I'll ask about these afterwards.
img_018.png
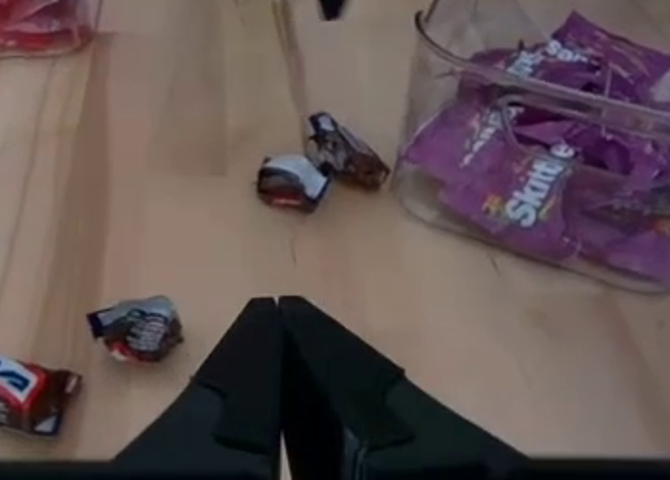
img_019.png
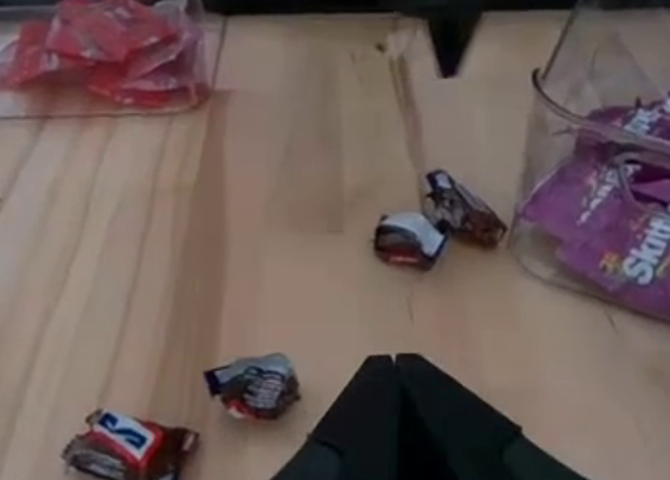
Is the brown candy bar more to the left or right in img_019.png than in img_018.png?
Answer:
right
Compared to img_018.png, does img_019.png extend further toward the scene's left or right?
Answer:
left
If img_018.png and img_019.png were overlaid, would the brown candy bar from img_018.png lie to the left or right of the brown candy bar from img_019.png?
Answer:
left
